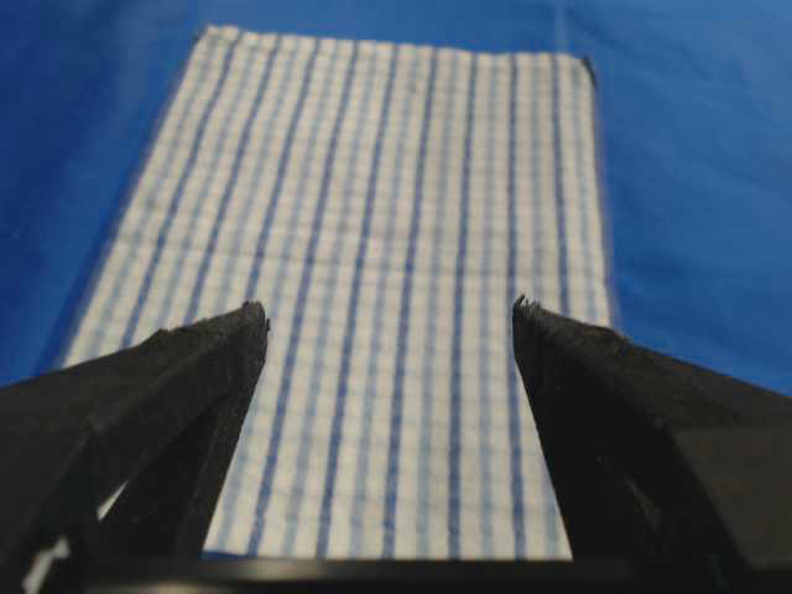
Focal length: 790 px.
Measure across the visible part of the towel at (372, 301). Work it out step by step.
Physical span ≈ 26.5 cm
Opposite edges: (93, 279), (610, 321)
Apparent span = √((610 − 93)² + (321 − 279)²) = 519 px
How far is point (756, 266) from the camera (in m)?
0.433
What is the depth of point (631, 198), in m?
0.465
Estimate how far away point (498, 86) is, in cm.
53.3
